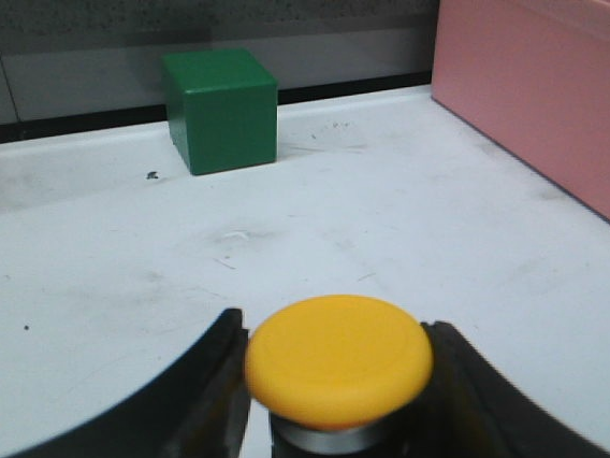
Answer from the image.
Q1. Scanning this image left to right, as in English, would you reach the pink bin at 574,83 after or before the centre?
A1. after

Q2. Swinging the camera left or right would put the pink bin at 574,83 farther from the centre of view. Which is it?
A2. left

